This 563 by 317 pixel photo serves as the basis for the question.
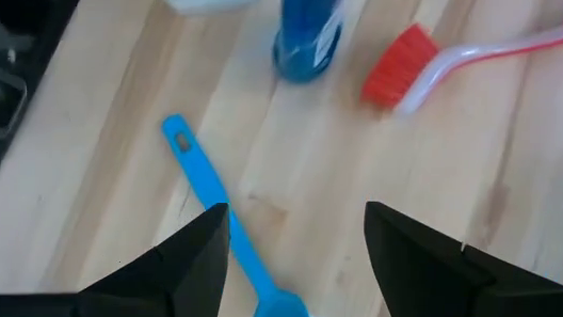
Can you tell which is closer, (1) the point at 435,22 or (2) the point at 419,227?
(2) the point at 419,227

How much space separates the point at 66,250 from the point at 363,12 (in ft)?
1.00

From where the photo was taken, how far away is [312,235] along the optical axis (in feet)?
0.87

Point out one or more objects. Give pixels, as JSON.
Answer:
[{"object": "handle", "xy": [219, 196]}]

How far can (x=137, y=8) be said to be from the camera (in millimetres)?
290

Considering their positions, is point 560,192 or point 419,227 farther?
point 560,192

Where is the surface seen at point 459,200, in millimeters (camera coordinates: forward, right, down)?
(269, 137, 32)

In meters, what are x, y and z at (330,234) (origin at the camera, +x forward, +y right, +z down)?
(0.264, 0.037, 0.058)

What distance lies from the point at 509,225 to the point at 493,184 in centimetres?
3.3

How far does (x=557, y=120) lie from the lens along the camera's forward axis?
0.917 feet

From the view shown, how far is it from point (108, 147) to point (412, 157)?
0.789 ft

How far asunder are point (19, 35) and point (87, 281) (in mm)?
201

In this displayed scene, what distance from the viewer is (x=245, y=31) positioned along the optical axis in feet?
0.94

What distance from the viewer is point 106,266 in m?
0.26

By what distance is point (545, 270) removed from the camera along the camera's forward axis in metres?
0.26

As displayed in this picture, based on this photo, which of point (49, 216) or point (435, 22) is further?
point (435, 22)

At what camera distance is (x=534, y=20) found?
11.51 inches

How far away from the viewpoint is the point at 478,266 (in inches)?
2.61
